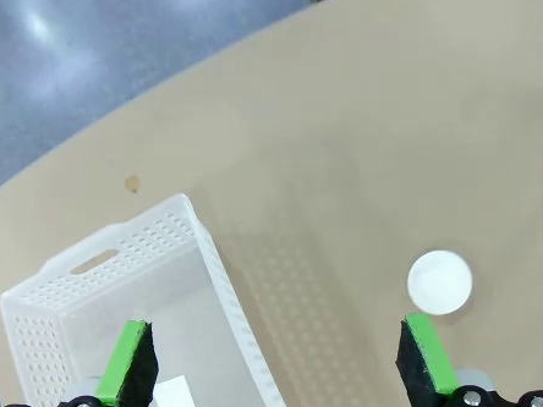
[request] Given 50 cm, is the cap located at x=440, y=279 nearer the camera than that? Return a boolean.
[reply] True
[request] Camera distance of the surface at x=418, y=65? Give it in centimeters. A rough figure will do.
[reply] 42
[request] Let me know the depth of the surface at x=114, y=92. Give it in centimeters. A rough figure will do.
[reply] 165
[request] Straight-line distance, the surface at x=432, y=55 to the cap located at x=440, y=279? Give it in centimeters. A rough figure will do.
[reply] 23
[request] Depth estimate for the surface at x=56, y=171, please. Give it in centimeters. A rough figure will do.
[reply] 48
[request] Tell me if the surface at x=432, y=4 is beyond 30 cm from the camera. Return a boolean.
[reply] True
